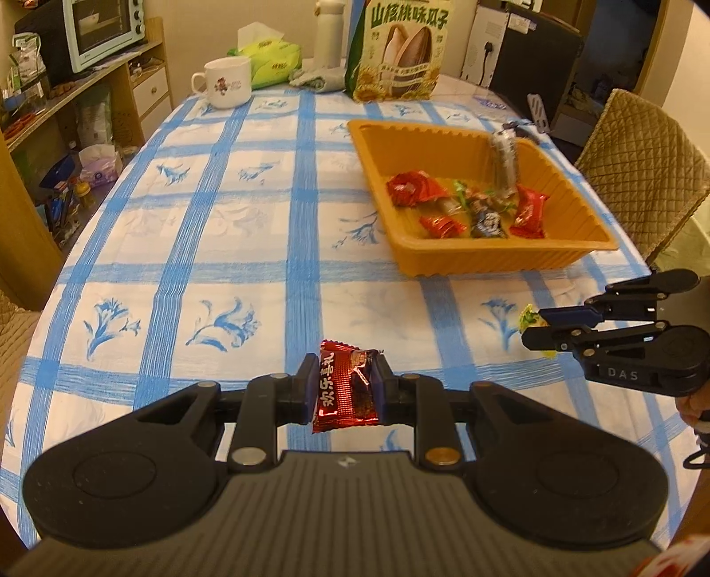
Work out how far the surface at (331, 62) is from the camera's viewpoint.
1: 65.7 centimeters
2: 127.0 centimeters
1
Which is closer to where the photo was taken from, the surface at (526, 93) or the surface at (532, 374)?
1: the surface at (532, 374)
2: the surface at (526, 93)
1
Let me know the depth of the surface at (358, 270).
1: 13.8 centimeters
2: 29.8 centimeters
2
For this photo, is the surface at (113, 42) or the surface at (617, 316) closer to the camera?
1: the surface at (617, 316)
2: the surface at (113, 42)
1
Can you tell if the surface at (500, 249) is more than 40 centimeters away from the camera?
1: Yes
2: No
2
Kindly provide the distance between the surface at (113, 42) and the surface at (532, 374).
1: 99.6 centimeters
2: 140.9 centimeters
2
